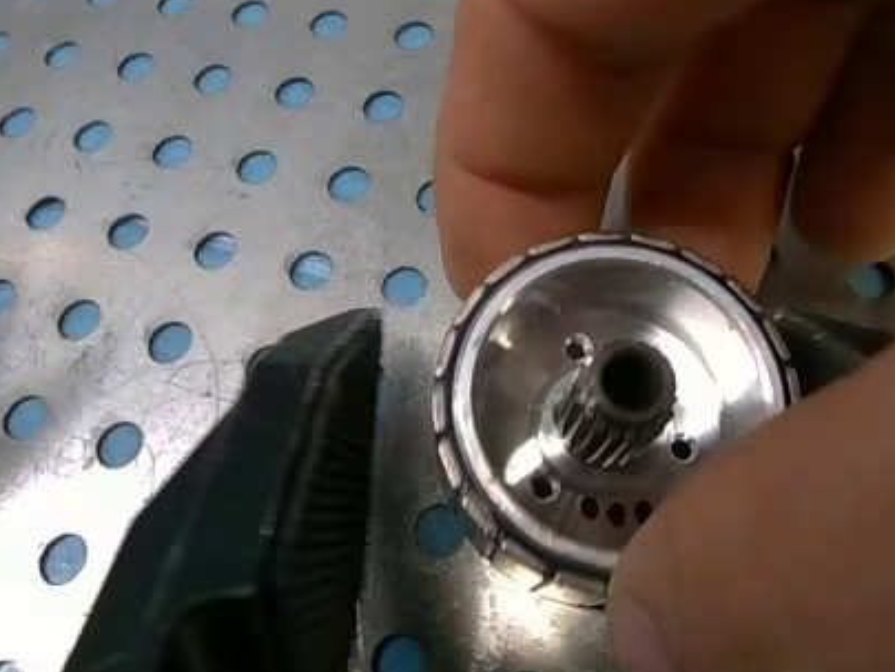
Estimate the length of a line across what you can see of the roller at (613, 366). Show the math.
Real span ≈ 3.8 cm
Edge pixels: (464, 507), (716, 270)
Span in pixels = √((716 - 464)² + (507 - 270)²) = 346 px
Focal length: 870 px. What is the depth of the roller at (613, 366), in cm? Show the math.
Depth = focal length · real span / span in pixels = 870 · 3.8 / 346 = 9.6 cm
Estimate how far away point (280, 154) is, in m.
0.133
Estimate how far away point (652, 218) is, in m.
0.119
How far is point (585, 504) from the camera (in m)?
0.088
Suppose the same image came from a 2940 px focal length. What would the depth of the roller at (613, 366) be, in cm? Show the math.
Depth = focal length · real span / span in pixels = 2940 · 3.8 / 346 = 32.3 cm
